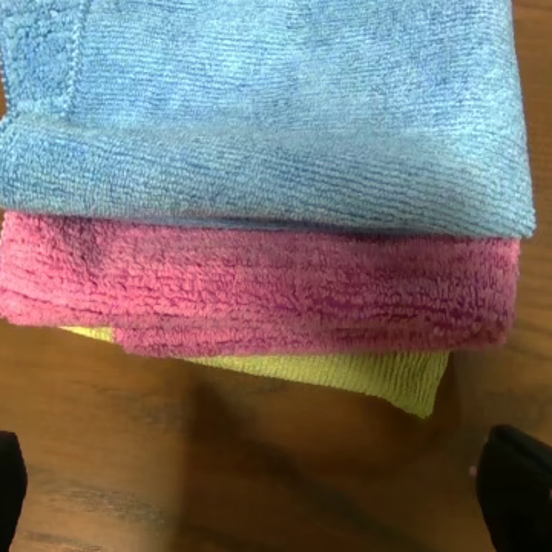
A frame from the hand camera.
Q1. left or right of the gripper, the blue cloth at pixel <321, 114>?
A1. Right for the blue cloth at pixel <321, 114>.

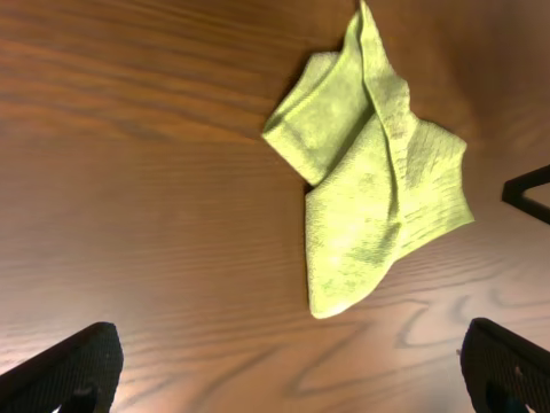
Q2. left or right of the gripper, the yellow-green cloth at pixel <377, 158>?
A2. Right for the yellow-green cloth at pixel <377, 158>.

